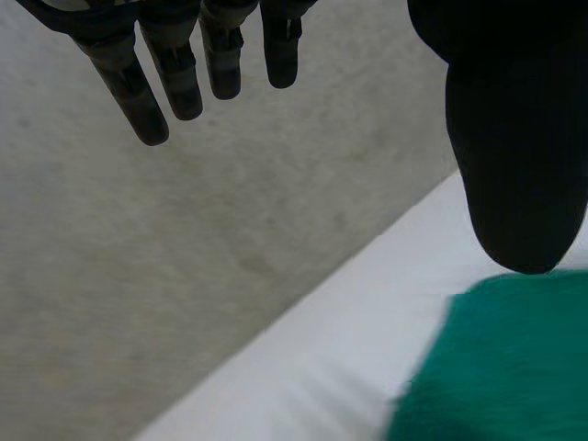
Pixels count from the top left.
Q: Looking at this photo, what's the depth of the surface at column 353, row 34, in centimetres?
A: 75.1 cm
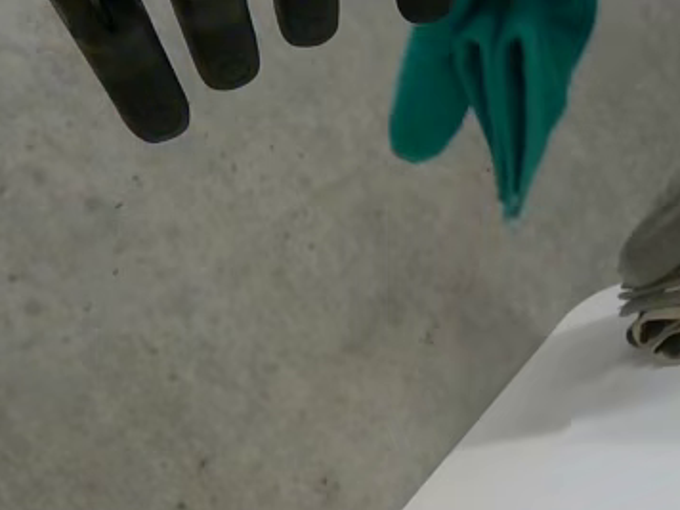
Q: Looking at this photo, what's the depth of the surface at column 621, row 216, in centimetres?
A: 106.3 cm
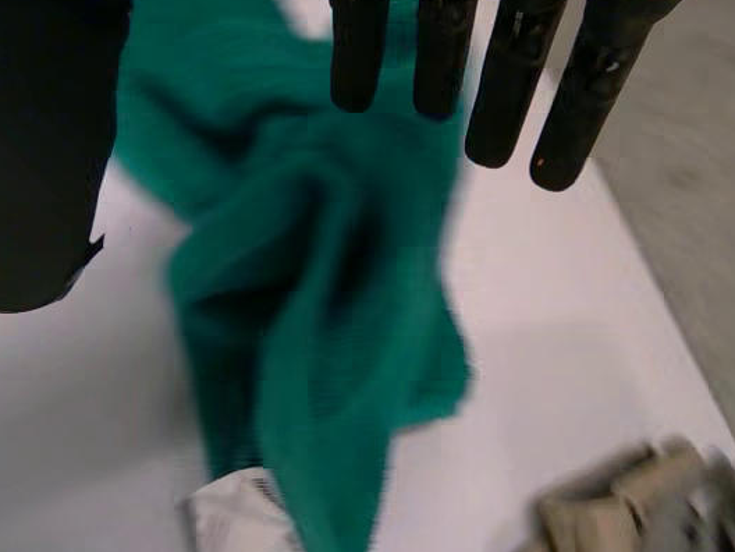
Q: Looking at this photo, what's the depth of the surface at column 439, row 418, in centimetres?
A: 29.6 cm
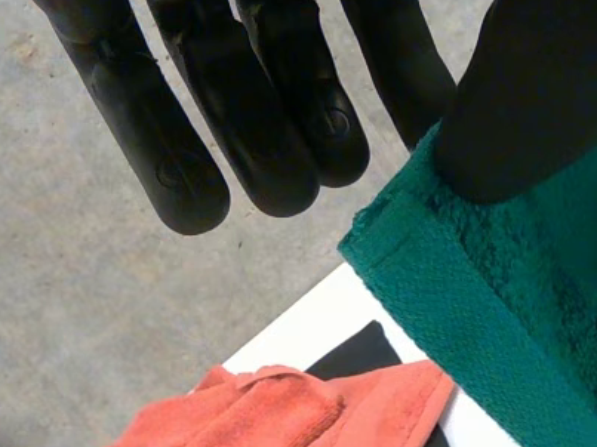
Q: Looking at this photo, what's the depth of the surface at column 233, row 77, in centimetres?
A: 12.6 cm
